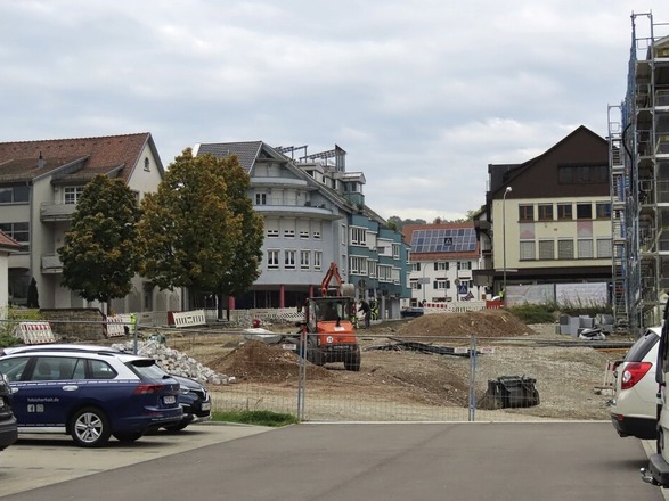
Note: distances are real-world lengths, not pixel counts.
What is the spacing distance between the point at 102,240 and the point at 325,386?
111 feet

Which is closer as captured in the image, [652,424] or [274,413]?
[652,424]

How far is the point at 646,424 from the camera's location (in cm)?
1295

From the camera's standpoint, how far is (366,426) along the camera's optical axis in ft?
67.3

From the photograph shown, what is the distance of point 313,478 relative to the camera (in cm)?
1267

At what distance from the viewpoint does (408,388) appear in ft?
97.5

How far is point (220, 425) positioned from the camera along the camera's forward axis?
2034 centimetres

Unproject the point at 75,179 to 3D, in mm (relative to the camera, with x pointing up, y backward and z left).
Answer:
(4529, -66938, 16449)

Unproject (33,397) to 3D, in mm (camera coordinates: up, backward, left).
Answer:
(-2272, -16205, 4631)

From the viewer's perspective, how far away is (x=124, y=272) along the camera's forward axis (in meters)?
59.8

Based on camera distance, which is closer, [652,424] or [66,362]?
[652,424]

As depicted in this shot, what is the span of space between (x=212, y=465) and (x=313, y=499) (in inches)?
140

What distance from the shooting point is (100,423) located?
1606 centimetres

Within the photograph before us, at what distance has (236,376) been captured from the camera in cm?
3014

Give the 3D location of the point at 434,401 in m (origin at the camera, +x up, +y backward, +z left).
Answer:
(-4.06, -28.27, -2.70)

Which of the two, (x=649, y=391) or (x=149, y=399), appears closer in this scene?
(x=649, y=391)

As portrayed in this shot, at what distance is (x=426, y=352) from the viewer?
42111 mm

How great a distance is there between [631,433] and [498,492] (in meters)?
2.69

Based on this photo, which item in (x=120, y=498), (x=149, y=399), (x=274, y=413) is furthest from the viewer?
(x=274, y=413)

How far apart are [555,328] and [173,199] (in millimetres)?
24901

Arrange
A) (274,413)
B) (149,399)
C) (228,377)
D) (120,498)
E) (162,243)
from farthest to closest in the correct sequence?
1. (162,243)
2. (228,377)
3. (274,413)
4. (149,399)
5. (120,498)

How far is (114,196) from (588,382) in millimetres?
35260

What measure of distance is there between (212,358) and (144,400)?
1845cm
